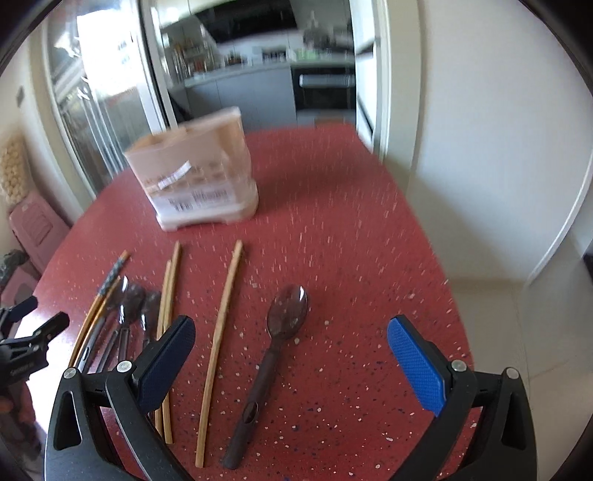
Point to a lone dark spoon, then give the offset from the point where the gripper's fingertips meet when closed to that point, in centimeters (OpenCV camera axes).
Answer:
[274, 346], offset (-1.4, 4.1, 4.8)

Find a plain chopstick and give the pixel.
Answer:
[218, 345]

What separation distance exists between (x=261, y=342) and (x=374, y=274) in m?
0.13

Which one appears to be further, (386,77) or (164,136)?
(386,77)

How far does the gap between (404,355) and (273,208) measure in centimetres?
25.8

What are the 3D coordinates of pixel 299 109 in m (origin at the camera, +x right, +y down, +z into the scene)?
(0.077, -1.236, 1.687)

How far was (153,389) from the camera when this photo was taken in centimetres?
6.1

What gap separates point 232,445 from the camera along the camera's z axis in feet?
0.39

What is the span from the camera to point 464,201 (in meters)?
0.48

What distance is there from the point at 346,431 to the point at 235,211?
0.910 ft

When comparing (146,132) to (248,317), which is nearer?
(248,317)

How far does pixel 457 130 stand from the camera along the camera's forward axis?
359 mm

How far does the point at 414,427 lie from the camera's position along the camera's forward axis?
114 mm

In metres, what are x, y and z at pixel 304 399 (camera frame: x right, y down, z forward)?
(0.010, 0.110, 0.146)

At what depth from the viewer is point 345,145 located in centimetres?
43.9

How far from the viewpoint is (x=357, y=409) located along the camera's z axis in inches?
5.32

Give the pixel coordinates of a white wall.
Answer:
[482, 147]

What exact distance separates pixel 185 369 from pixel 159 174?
0.765ft

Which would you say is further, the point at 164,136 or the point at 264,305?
the point at 164,136

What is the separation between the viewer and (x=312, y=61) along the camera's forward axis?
1333 mm
